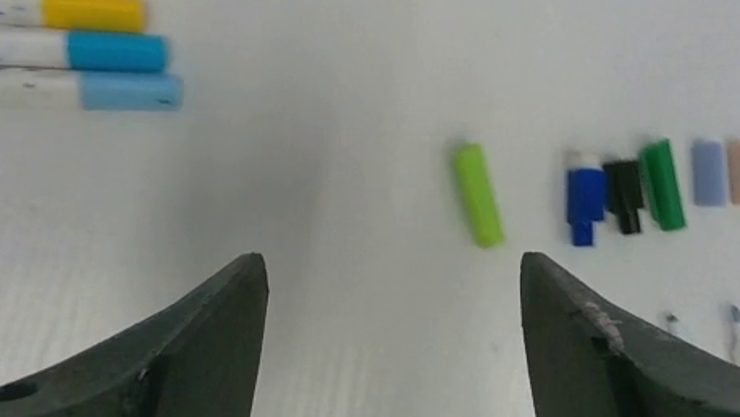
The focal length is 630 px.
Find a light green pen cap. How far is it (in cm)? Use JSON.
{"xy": [479, 196], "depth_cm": 24.7}
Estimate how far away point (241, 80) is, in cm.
22.6
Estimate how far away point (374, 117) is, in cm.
24.3
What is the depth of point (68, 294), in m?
0.199
